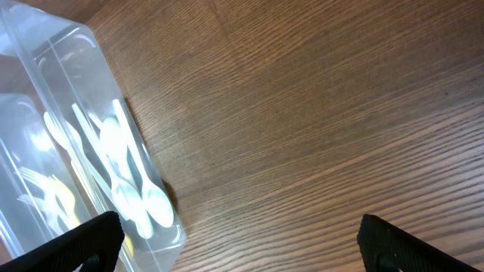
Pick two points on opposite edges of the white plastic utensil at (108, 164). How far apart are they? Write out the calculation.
Physical size ≈ 19.6 cm
Opposite edges: (75, 103), (148, 237)
Size in pixels = √((148 - 75)² + (237 - 103)²) = 153 px
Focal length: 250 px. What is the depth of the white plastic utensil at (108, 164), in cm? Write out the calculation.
Depth = focal length × physical size / size in pixels = 250 × 19.6 / 153 = 32.0 cm
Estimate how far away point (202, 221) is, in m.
0.298
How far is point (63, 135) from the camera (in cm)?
32.3
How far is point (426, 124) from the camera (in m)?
0.216
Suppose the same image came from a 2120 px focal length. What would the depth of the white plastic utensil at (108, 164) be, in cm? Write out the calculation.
Depth = focal length × physical size / size in pixels = 2120 × 19.6 / 153 = 271.6 cm
